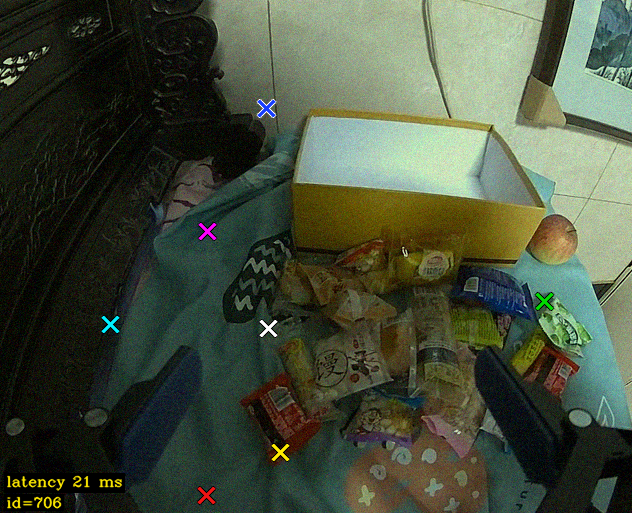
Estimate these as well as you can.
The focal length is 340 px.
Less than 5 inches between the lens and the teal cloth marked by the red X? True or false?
false

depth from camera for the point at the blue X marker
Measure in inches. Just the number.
22.3

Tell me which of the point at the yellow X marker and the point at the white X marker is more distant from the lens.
point at the white X marker

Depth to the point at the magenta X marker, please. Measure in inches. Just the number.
19.0

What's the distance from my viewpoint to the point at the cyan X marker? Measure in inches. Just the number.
13.6

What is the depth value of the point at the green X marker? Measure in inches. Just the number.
15.6

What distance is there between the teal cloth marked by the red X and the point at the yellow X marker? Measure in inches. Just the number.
3.7

